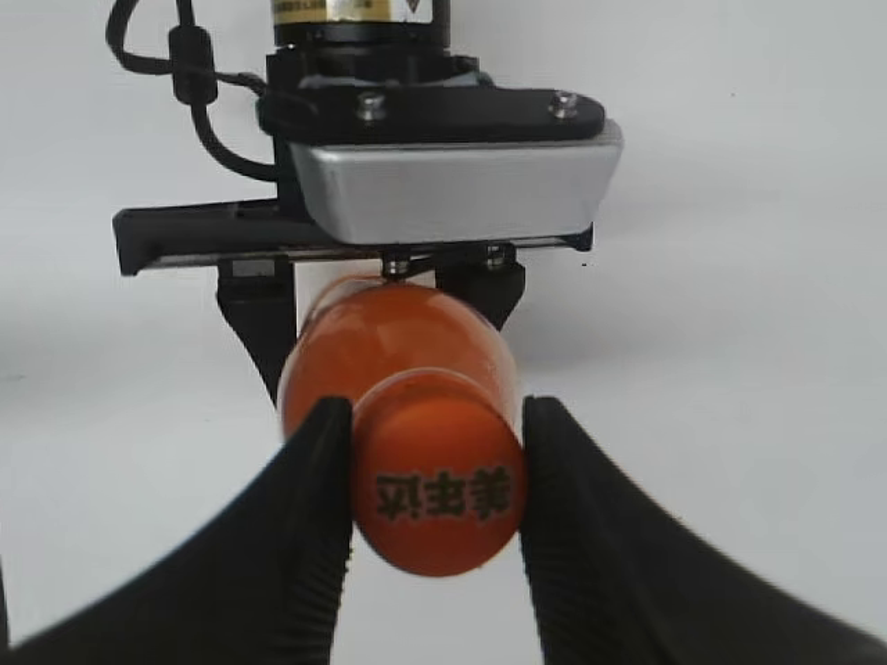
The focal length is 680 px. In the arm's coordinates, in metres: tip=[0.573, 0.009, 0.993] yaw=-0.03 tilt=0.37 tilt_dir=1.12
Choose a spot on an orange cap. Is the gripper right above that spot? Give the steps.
Orange cap: at (437, 491)
Spot straight below the gripper: (440, 450)
Offset right in the picture: about -0.004 m
Offset up in the picture: about -0.001 m
Picture right, in the arm's axes = (cos(yaw), sin(yaw)) = (cos(-0.03), sin(-0.03)) = (1.000, -0.030)
Picture up, in the arm's axes = (-sin(yaw), cos(yaw)) = (0.030, 1.000)
Move = offset right * picture right + offset up * picture up = -0.004 * (1.000, -0.030) + (-0.001) * (0.030, 1.000) = (-0.004, -0.001) m
New position = tip + move = (0.573, 0.009) + (-0.004, -0.001) = (0.569, 0.008) m
Distance to move = sqrt((-0.004)^2 + (-0.001)^2) = 0.004 m
Lined up (within 0.02 m)? 0.004 < 0.02, so yes
